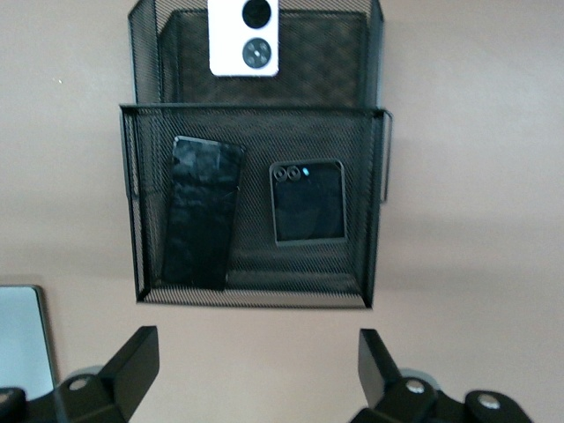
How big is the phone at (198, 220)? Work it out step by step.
Real size ≈ 15.5 cm
Edges: (189, 286), (210, 140)
Apparent size = √((210 − 189)² + (286 − 140)²) = 148 px
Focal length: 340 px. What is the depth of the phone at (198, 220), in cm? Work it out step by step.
Depth = focal length × real size / apparent size = 340 × 15.5 / 148 = 35.6 cm
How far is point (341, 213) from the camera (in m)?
0.339
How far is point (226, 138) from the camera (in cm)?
34.3
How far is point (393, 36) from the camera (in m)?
0.433
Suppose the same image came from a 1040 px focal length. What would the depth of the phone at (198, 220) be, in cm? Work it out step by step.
Depth = focal length × real size / apparent size = 1040 × 15.5 / 148 = 108.9 cm
